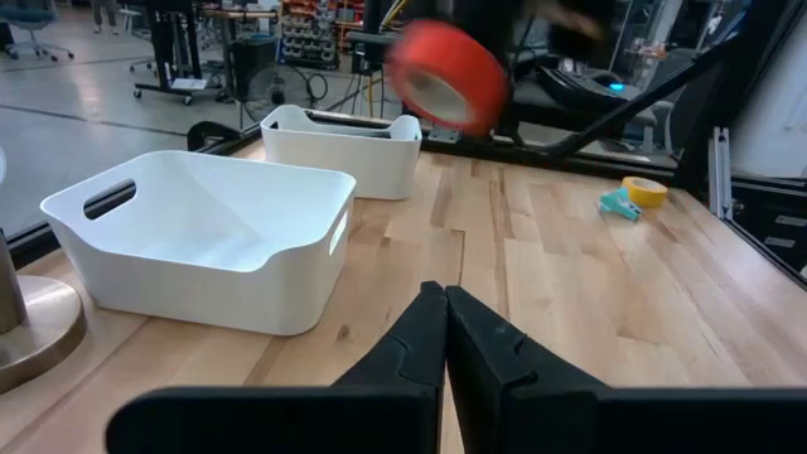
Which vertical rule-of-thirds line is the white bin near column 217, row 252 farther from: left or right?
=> right
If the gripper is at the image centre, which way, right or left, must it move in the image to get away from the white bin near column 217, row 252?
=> right
